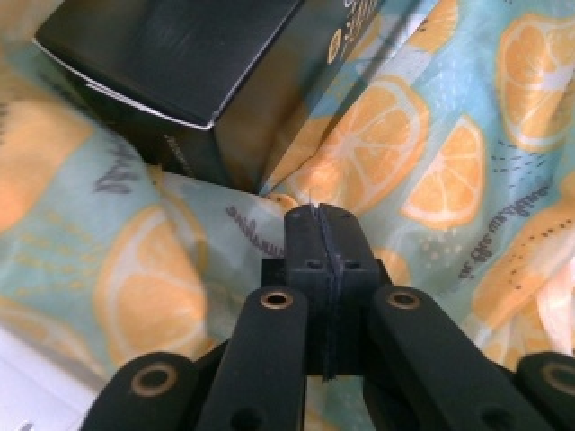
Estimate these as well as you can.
Check: point (175, 99) nearer than 10 centimeters to camera? (Y/N)
Y
between point (380, 381) and point (291, 78) which is further from camera
point (291, 78)
Please determine whether point (322, 78) is closer to the camera than point (284, 69). (Y/N)
N
